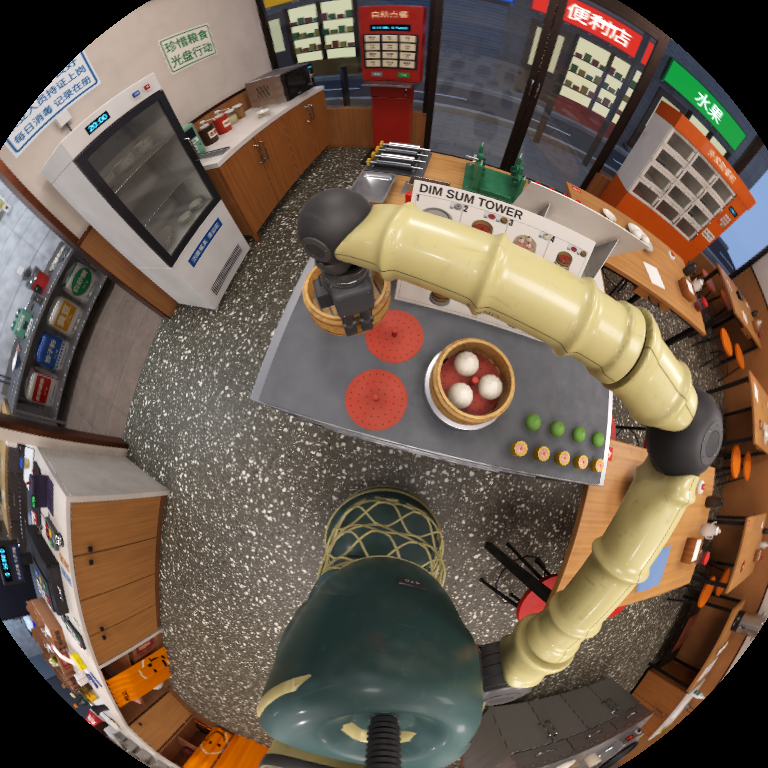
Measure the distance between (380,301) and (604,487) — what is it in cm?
85.9

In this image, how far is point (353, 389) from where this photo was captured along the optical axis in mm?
606

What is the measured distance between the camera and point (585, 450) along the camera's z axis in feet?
1.838

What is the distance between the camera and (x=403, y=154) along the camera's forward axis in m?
0.827

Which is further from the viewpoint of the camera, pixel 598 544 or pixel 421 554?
pixel 421 554

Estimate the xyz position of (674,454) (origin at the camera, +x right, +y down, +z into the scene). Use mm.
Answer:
(311, 75, 162)

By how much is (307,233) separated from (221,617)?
2156mm

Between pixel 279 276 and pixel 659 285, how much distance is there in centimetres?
231.4

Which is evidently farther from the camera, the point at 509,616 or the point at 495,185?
the point at 509,616

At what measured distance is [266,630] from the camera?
108.5 centimetres

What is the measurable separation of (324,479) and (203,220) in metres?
1.667

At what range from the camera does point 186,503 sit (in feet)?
4.235

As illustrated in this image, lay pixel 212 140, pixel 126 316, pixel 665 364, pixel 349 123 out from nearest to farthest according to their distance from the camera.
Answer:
1. pixel 665 364
2. pixel 212 140
3. pixel 126 316
4. pixel 349 123

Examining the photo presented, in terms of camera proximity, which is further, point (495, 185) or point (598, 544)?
point (495, 185)

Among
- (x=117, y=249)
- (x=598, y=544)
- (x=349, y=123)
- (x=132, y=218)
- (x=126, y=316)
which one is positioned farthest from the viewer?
(x=349, y=123)

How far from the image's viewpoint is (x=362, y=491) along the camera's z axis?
1238mm

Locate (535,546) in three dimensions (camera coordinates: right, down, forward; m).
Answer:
(0.886, 0.951, 1.214)

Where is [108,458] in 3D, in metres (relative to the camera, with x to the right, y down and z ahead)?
(-1.924, 0.520, 1.136)

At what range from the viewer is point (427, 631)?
0.276 metres

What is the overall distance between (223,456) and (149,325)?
1371 mm

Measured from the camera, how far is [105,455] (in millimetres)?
1141

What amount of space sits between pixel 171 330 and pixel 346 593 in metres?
2.115

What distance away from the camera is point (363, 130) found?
187.6cm
